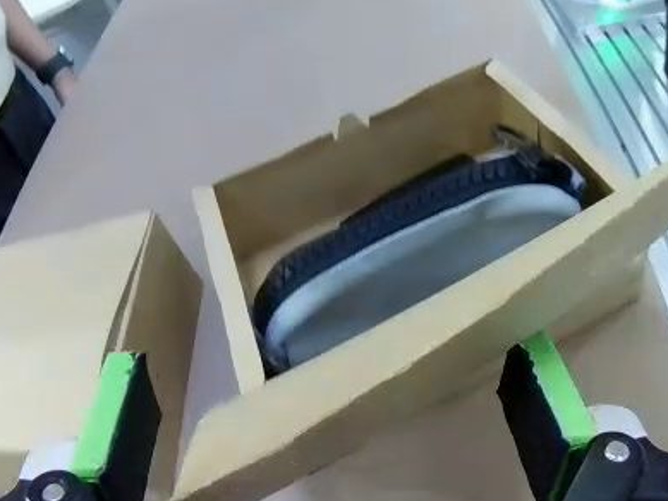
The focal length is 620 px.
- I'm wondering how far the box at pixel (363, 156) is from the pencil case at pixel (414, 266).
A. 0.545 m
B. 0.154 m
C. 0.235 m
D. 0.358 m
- B
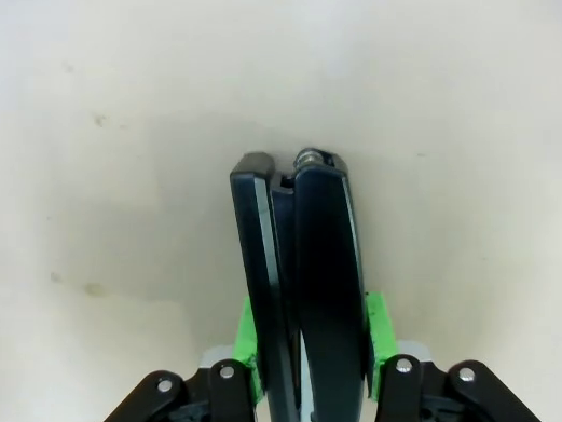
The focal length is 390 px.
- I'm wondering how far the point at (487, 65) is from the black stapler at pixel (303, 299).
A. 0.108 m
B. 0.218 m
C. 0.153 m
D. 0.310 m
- A
